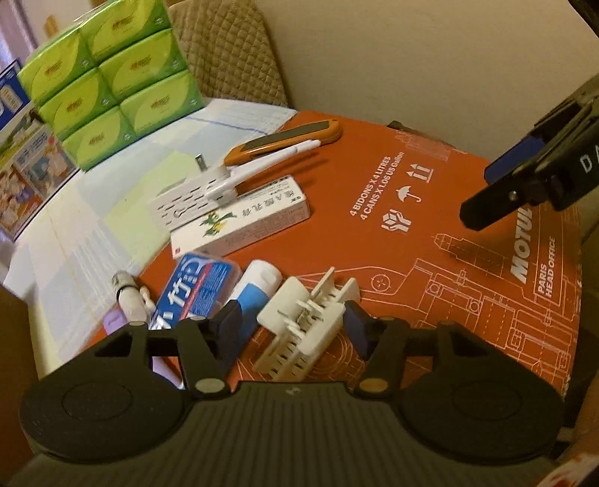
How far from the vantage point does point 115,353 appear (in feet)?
0.237

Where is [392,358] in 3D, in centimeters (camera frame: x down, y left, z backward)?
(3.5, -2.9, -7.2)

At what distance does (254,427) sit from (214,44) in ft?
2.615

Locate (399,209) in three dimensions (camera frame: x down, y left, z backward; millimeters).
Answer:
(-26, -98, -243)

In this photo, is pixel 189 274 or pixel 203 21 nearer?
pixel 189 274

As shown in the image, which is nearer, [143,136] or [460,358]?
[460,358]

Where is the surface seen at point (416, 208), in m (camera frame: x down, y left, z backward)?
(-0.027, -0.114, -0.239)

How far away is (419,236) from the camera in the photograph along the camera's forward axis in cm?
22.1

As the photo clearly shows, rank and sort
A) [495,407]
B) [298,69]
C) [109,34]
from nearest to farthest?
[495,407], [109,34], [298,69]

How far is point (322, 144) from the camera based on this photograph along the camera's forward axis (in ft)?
1.028

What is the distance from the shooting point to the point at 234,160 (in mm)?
313

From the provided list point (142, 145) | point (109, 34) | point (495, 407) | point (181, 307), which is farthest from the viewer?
point (142, 145)

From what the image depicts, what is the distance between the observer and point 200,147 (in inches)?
14.31

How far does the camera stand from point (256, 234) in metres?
0.241

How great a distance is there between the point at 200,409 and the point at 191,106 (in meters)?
0.481

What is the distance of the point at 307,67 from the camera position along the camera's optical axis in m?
0.795

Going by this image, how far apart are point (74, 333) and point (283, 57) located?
942 mm

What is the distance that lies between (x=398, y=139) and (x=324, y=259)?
0.183m

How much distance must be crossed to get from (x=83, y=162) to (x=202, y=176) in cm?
34.9

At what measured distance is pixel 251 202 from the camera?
24.4 cm

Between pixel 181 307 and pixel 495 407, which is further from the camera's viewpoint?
pixel 181 307

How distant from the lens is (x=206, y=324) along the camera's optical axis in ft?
0.332
